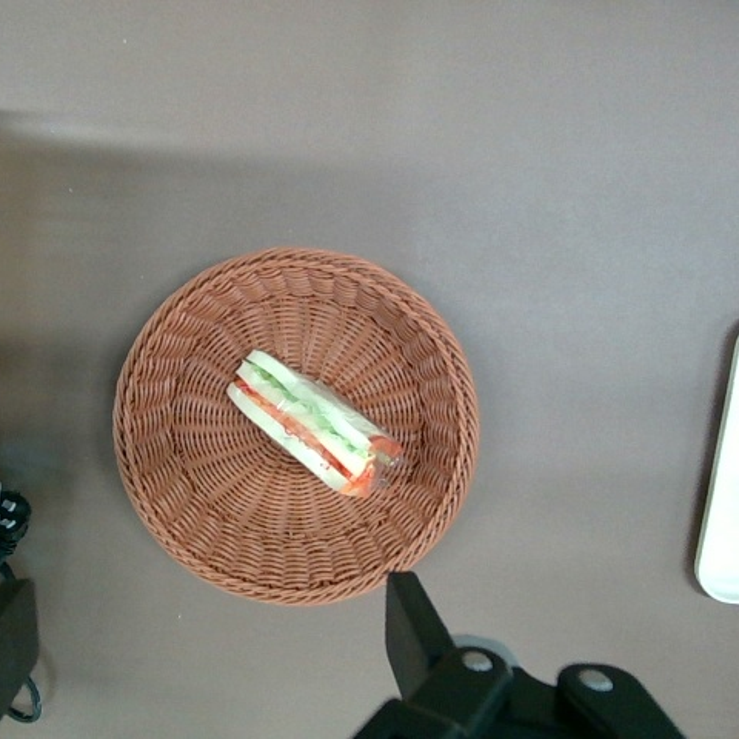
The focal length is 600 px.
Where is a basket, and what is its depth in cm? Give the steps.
Location: (228, 504)
Edge pixels: (114, 426), (478, 426)
Size in pixels = 478 - 114 = 364 px
True size ~ 29.1 cm
Depth = focal length * true size / size in pixels = 600 * 29.1 / 364 = 48.0 cm
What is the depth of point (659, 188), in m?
0.500
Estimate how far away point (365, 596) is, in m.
0.554
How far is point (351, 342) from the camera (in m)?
0.507
